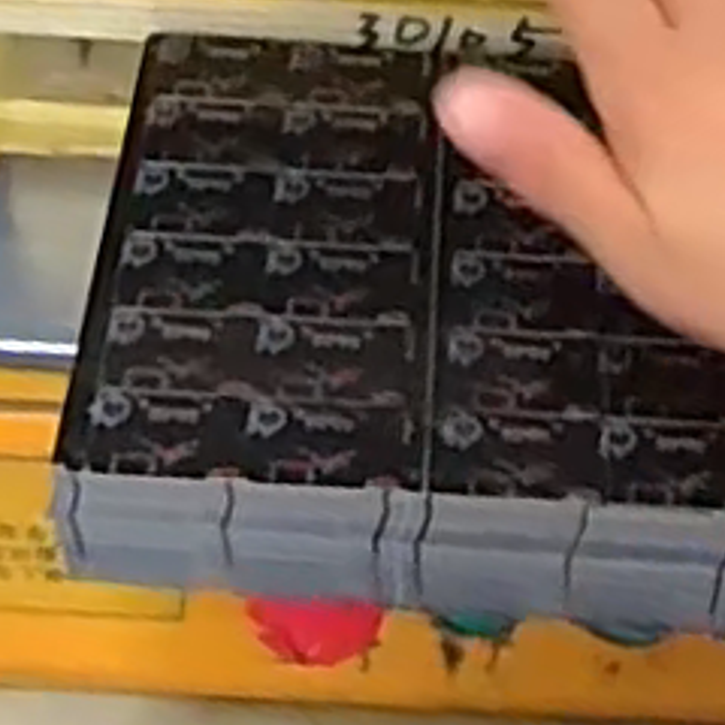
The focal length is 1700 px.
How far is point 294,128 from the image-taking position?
45.7 centimetres

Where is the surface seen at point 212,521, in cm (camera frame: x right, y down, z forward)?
(-3.6, 3.8, 40.9)

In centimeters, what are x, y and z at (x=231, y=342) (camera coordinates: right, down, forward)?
(-3.2, -0.5, 41.6)

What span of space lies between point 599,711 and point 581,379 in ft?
0.403

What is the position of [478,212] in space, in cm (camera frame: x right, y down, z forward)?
(3.0, -3.9, 44.1)

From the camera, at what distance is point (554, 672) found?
19.03 inches

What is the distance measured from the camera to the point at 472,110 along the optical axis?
37.6cm

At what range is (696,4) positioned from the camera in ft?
1.237

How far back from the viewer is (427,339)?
1.371ft

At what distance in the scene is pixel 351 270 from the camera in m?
0.429

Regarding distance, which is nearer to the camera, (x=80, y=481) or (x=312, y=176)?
(x=80, y=481)

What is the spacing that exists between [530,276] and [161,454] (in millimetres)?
104

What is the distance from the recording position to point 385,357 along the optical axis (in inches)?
16.35

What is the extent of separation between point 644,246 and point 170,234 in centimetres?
13.1

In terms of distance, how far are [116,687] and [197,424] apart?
0.123m

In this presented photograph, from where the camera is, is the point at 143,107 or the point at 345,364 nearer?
the point at 345,364

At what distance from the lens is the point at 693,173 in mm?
362

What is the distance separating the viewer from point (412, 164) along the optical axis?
450mm

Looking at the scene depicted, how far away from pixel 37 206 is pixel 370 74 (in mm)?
109
